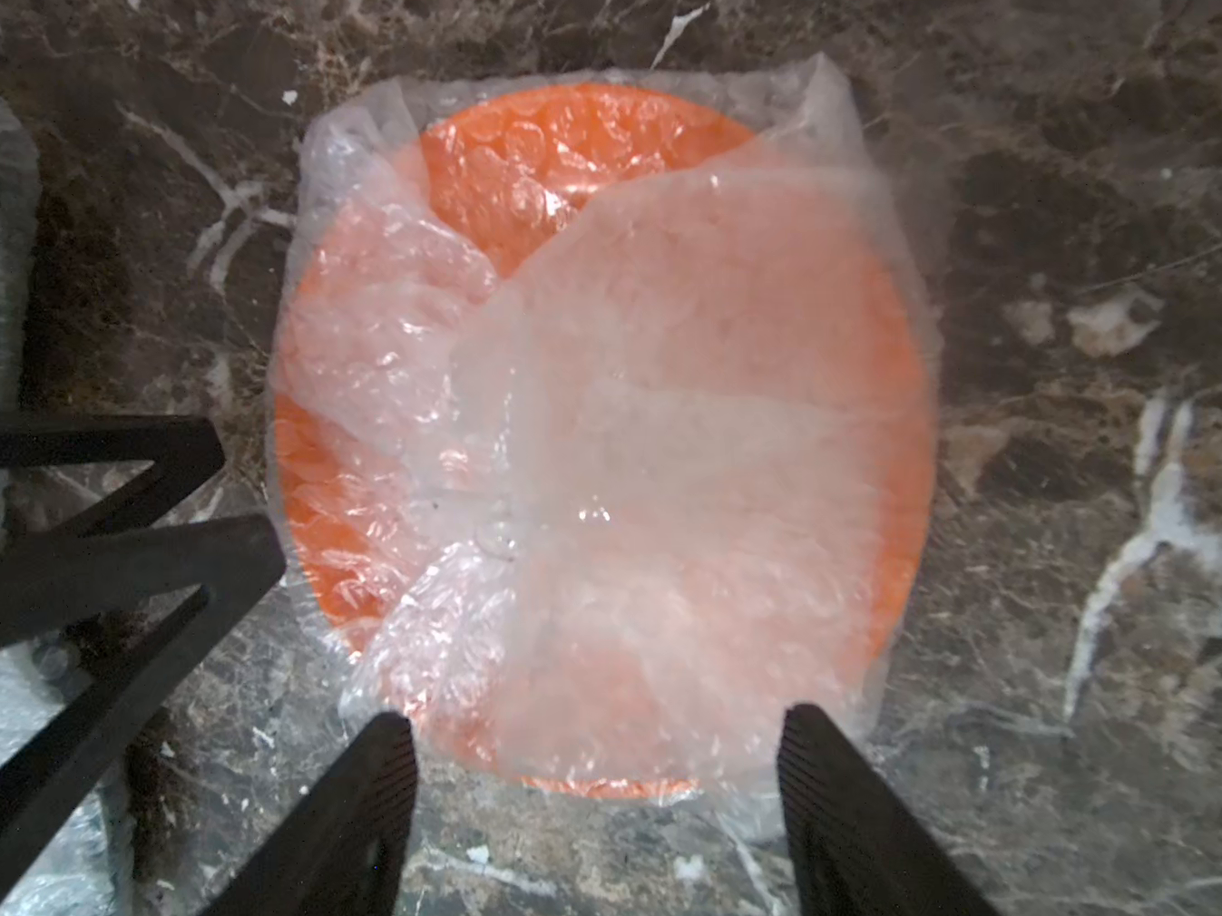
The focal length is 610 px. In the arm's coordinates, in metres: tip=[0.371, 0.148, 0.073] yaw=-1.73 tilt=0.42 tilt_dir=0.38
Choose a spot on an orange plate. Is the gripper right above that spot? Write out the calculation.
Orange plate: pixel (565, 141)
Where the gripper would land: (635, 635)
Gap right in the picture ~ -0.016 m
Gap up in the picture ~ 0.096 m
Picture right, in the arm's axes = (cos(yaw), sin(yaw)) = (cos(-1.73), sin(-1.73)) = (-0.159, -0.987)
Picture up, in the arm's axes = (-sin(yaw), cos(yaw)) = (0.987, -0.159)
Move = gap right * picture right + gap up * picture up = -0.016 * (-0.159, -0.987) + 0.096 * (0.987, -0.159) = (0.097, 0.001) m
Target = tip + move = (0.371, 0.148) + (0.097, 0.001) = (0.468, 0.149) m
Distance to move = sqrt(0.097**2 + 0.001**2) = 0.097 m
Lined up (within 0.02 m)? 0.097 >= 0.02, so no
